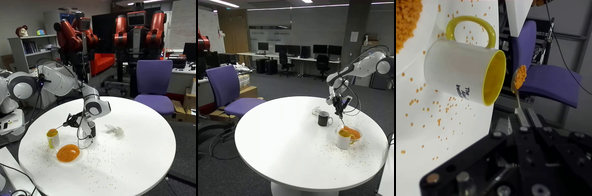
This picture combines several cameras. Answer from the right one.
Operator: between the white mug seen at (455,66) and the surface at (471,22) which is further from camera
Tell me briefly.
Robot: Probably the surface at (471,22).
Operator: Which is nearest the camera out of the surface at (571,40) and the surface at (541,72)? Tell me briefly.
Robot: Should be the surface at (541,72).
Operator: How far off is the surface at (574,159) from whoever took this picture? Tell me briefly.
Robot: I'd say 92 mm.
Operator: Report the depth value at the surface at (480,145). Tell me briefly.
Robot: Somewhere near 108 mm.
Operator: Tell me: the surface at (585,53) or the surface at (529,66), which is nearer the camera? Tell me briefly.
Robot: Should be the surface at (529,66).
